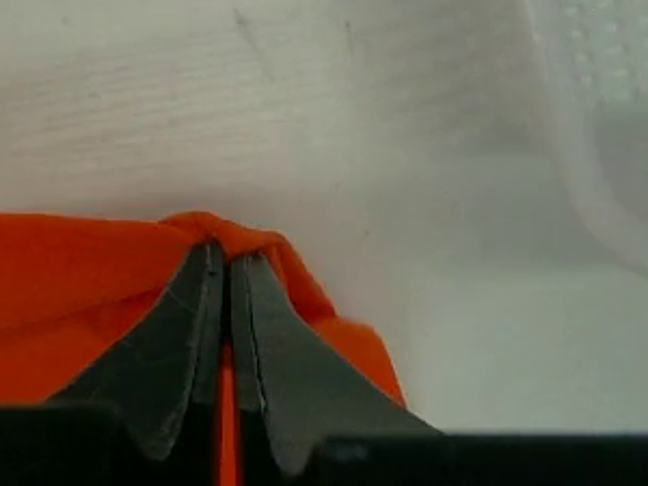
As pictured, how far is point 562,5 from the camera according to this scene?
0.345 metres

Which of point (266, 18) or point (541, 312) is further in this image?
point (541, 312)

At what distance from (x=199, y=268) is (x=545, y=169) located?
9.73 inches

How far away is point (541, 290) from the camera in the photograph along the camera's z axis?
0.354 m

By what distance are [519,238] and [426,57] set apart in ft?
0.267

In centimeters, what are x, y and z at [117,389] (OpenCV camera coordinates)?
(-2.1, 1.5, 8.5)

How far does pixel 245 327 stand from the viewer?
0.344 feet

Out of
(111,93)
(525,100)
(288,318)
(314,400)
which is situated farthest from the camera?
(525,100)

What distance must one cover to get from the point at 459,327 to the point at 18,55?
0.200 meters

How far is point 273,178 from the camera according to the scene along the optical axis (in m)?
0.327

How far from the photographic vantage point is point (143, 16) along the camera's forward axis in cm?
31.1

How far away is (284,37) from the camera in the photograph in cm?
32.3

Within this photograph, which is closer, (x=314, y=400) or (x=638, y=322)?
(x=314, y=400)

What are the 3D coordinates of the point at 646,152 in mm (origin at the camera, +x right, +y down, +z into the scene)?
(131, -38, 358)

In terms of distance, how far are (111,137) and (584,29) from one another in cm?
19.3

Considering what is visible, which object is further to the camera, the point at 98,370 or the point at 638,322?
the point at 638,322

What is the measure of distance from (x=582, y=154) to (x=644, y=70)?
0.078 metres

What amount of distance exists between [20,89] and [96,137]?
0.109ft

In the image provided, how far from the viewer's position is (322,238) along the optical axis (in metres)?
0.333

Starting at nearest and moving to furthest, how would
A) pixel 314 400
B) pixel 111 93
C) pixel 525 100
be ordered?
pixel 314 400 < pixel 111 93 < pixel 525 100

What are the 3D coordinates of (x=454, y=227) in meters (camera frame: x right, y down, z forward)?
(0.051, -0.007, 0.344)

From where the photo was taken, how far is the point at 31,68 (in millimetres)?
304

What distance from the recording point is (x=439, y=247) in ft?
1.125
